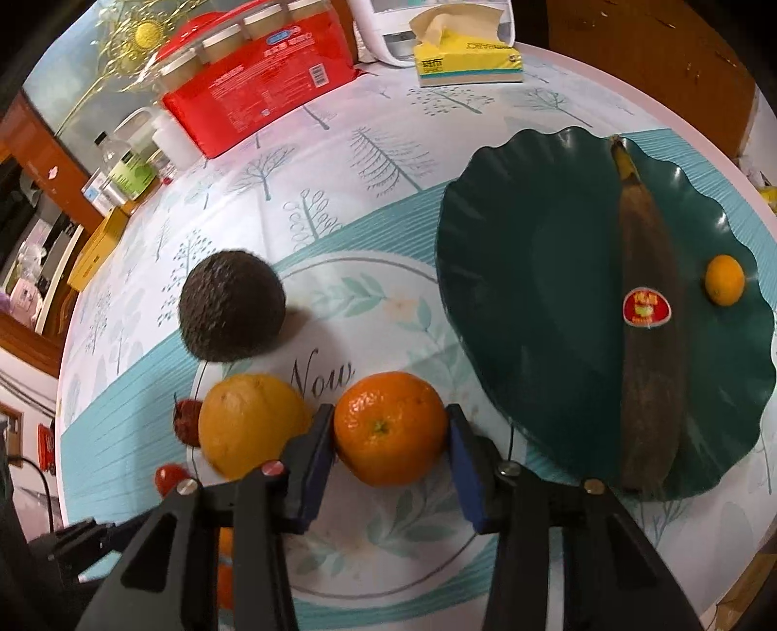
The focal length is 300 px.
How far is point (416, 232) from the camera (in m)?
0.17
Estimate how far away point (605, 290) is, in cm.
12.4
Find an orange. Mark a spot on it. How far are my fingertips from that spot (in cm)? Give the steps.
Where the fingertips would meet: pixel (392, 415), depth ≈ 12.9 cm
Orange: pixel (389, 417), depth ≈ 9.9 cm
Ahead = object depth - fingertip depth = 9.9 - 12.9 = -3.0 cm
Right of the fingertips ≈ -0.1 cm
Down from the fingertips ≈ -0.8 cm
Total distance = √(ahead² + right² + down²) = √((-3.0)² + (-0.1)² + (-0.8)²) = 3.1 cm
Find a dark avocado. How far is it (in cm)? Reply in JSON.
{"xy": [233, 296], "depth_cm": 12.5}
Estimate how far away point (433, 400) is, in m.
0.11
